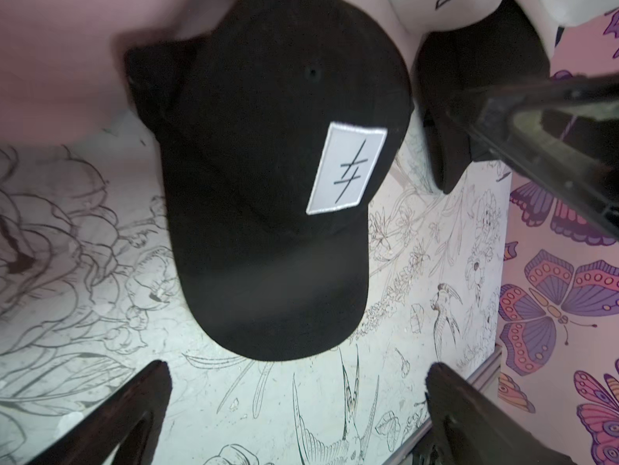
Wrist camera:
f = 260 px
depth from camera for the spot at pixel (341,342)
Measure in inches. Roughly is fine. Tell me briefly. From where the picture was taken, the spot at pixel (341,342) is about 10 inches away.
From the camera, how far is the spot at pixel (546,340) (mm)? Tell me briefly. The spot at pixel (546,340) has a depth from the camera of 567 millimetres.
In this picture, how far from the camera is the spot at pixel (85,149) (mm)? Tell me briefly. From the lens, the spot at pixel (85,149) is about 115 millimetres away.
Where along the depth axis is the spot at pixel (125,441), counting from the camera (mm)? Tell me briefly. Along the camera's viewing axis, the spot at pixel (125,441) is 75 millimetres out.
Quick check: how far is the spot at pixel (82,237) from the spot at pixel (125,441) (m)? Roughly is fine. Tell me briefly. Between the spot at pixel (82,237) and the spot at pixel (125,441), the distance is 0.09 metres.
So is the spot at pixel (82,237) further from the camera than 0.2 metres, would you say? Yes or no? No
